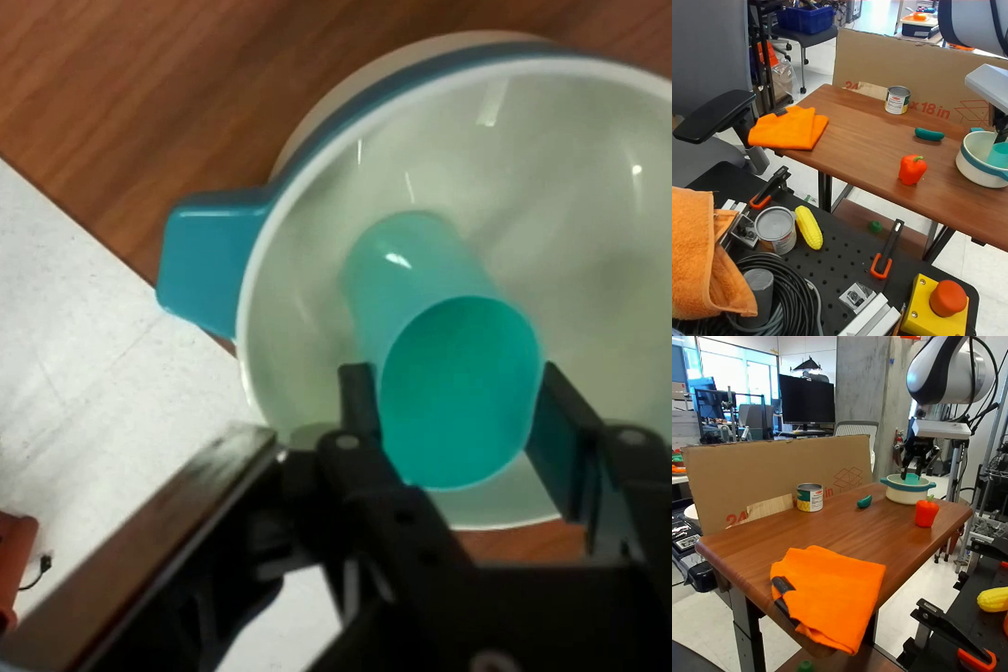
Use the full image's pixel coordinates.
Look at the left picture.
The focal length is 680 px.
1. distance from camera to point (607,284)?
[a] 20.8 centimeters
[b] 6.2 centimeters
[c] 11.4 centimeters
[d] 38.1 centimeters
[a] 20.8 centimeters
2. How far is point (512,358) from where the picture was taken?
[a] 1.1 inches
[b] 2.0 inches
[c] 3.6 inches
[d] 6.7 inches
[d] 6.7 inches
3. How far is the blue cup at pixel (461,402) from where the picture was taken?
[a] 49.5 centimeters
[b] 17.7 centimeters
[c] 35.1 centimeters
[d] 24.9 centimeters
[b] 17.7 centimeters
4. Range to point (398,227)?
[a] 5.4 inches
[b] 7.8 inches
[b] 7.8 inches
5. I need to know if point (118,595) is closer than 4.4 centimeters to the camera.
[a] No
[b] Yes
[a] No
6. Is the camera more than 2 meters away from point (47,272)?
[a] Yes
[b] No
[b] No
